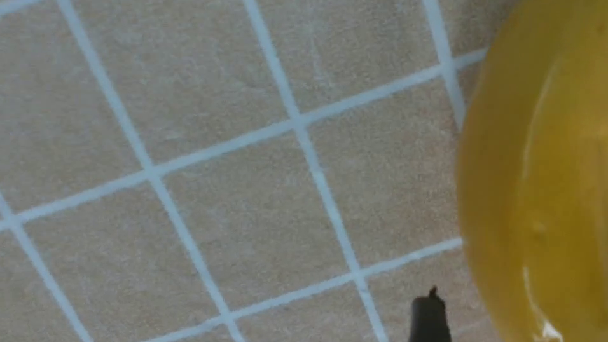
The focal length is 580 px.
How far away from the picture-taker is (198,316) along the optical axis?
16.8cm

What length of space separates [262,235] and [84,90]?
0.058m

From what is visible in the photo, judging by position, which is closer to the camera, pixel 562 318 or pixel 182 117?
pixel 562 318

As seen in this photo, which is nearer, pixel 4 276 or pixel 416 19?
pixel 416 19

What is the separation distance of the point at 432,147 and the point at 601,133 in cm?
4.5

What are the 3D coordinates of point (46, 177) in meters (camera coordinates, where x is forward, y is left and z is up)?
(0.156, 0.066, -0.002)

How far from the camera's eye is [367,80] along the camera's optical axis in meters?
0.147

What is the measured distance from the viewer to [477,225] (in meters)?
0.136

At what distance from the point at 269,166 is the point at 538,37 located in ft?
0.239

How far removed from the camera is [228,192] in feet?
0.513

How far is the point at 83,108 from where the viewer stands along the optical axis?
0.493 ft

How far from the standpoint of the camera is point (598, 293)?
0.413 feet

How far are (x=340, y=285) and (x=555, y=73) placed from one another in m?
0.083

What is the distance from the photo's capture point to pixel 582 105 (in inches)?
4.56

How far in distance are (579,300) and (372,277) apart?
0.058m

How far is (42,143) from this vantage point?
0.502 feet

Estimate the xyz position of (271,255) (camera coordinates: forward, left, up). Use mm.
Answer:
(162, 9, -24)

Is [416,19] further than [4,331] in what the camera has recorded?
No

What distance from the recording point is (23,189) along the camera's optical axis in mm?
157

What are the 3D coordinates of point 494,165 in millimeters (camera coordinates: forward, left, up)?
(127, -43, 1)
